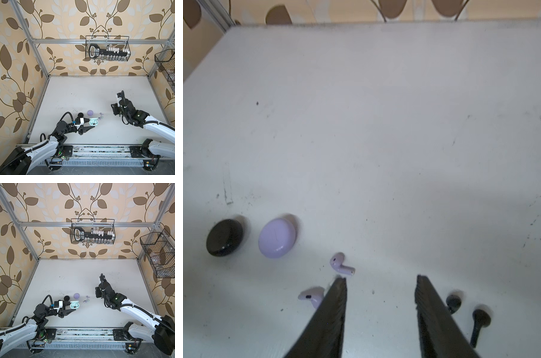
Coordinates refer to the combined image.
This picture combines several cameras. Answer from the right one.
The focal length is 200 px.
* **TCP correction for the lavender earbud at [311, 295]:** 8.2 cm left, then 14.5 cm down.
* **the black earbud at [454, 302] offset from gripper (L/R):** 7.8 cm right.
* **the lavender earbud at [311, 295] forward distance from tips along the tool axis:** 9.5 cm.
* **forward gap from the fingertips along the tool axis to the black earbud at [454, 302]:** 6.8 cm.
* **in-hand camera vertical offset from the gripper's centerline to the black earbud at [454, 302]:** 11.8 cm down.
